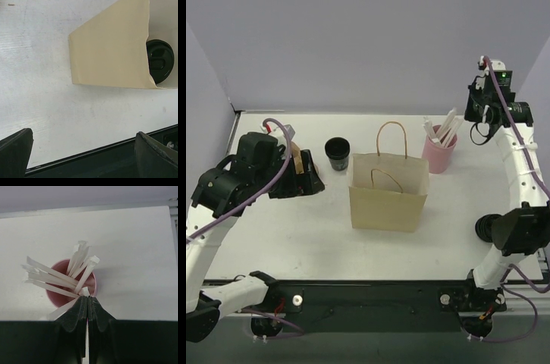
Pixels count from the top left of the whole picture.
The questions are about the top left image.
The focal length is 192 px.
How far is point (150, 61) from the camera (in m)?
0.37
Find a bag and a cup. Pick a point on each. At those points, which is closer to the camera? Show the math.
Bag: at (112, 47), depth ≈ 25.7 cm
Cup: at (160, 59), depth ≈ 37.5 cm
Comparison: 25.7 < 37.5
Closer: bag
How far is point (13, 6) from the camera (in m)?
0.37
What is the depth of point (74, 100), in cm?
45.3
